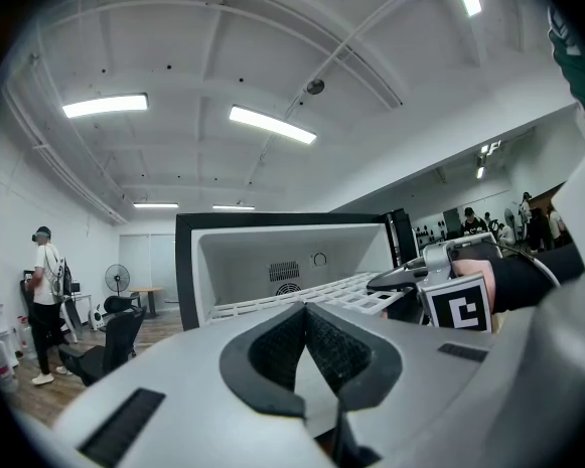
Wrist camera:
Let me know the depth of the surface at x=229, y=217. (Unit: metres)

0.20 metres

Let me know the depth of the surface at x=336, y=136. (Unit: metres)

2.92 metres

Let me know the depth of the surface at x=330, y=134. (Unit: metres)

2.85 metres

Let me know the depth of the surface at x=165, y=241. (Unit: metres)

4.04 metres

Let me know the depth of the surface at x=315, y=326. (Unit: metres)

0.09 metres

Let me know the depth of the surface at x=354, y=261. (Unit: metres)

0.40 metres

